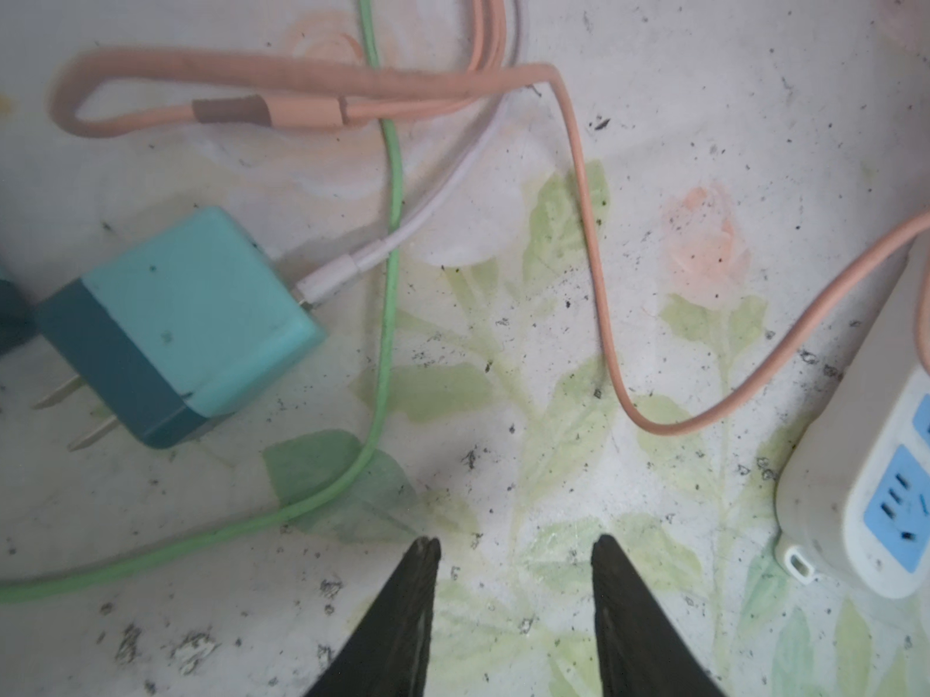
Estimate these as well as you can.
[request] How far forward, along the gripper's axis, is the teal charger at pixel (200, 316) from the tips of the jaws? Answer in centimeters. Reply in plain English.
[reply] The teal charger at pixel (200, 316) lies ahead of the gripper tips, along the gripper axis, by 2.6 cm.
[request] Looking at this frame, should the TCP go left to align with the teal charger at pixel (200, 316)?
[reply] yes
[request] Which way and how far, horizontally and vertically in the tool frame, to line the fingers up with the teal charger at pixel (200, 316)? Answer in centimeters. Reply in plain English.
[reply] The in-plane displacement from the gripper axis to the teal charger at pixel (200, 316) amounts to 7.4 cm left and 5.0 cm up.
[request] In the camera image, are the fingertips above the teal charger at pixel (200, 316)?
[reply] No.
